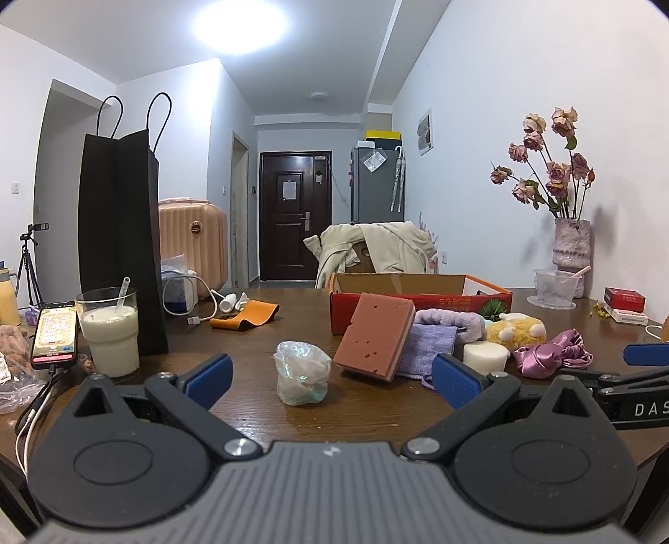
crumpled plastic bag position in the image: (302, 379)
